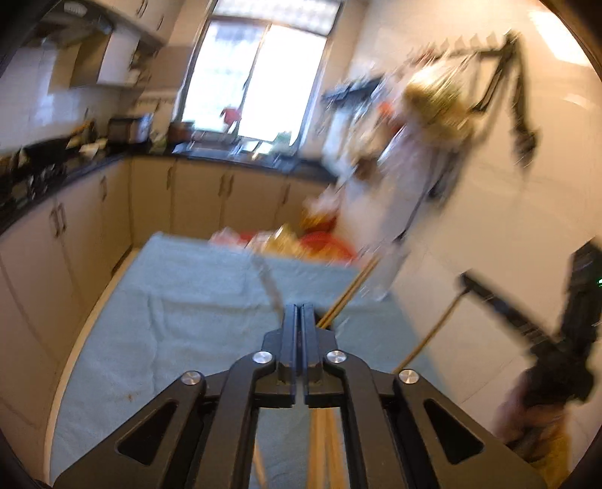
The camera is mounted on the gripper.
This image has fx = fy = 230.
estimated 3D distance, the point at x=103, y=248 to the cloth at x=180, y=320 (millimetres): 1171
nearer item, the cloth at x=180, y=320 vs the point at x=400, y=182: cloth at x=180, y=320
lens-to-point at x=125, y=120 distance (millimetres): 985
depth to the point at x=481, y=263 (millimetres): 452
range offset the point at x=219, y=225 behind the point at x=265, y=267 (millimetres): 927
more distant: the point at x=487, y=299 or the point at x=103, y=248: point at x=103, y=248
